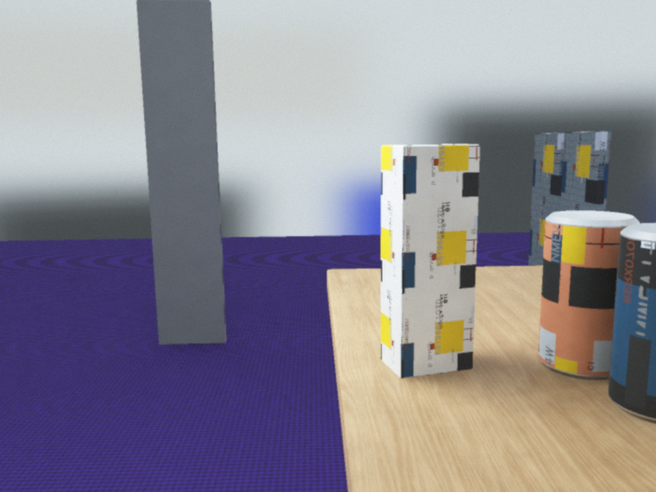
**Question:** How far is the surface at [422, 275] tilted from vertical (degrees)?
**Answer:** 0°

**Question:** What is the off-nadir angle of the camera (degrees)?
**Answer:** 80°

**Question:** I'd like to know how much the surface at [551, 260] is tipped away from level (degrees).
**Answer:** 90°

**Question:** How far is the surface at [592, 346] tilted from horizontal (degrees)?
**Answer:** 90°

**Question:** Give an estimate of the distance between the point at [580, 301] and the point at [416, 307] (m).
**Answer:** 0.12m

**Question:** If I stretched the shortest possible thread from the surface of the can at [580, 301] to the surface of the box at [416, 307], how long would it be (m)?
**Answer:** 0.06m

